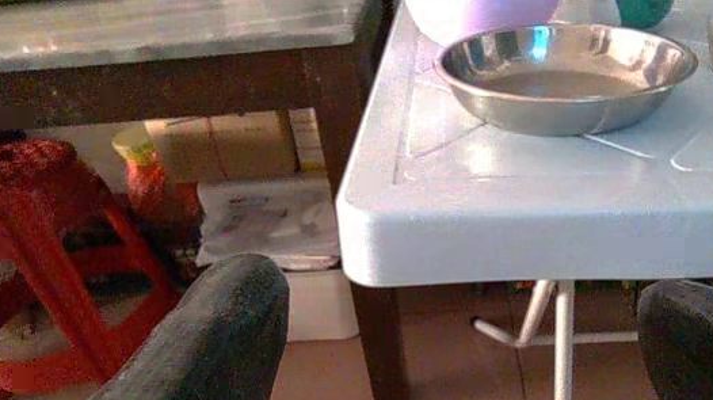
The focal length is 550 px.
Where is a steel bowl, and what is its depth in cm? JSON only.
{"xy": [549, 79], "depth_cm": 38.5}
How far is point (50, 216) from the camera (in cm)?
93.1
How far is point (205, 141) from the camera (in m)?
1.164
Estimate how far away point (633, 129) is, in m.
0.318
